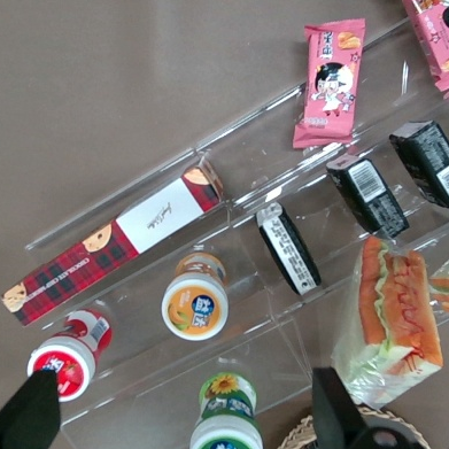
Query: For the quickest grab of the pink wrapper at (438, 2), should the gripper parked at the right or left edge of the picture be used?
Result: Right
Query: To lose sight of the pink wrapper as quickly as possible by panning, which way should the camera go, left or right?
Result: Left
